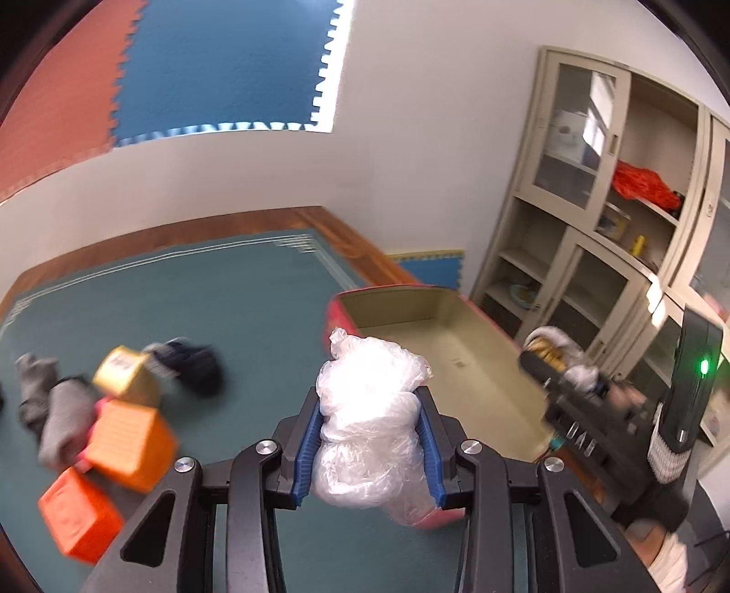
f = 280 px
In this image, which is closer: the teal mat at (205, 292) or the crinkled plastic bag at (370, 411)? the crinkled plastic bag
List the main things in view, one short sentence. A gripper, a clear plastic bundle, a bin, colored blocks, fabric-like bundles, a table, foam mats and a cabinet are in view.
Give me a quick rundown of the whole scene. A gripper is holding a bundle of clear crinkled plastic over a green-topped table with a wooden edge. A red-rimmed bin with a beige inside sits on the table, and orange and yellow blocks and dark and grey fabric-like bundles are on the left. Behind are a white wall with red and blue foam mats and a glass-doored cabinet, and another arm-like device is on the right.
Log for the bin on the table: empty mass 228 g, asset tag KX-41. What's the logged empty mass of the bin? 228 g
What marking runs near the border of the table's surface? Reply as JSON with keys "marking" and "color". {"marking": "thin parallel lines", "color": "white"}
